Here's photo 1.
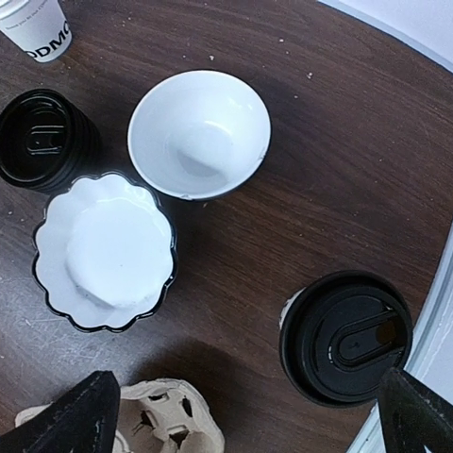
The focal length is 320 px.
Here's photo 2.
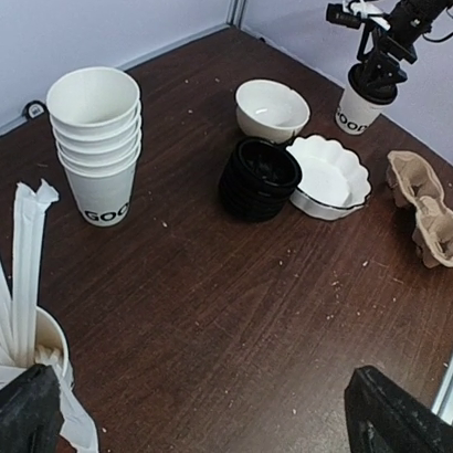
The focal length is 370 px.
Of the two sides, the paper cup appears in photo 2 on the left.
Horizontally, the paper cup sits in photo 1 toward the left.
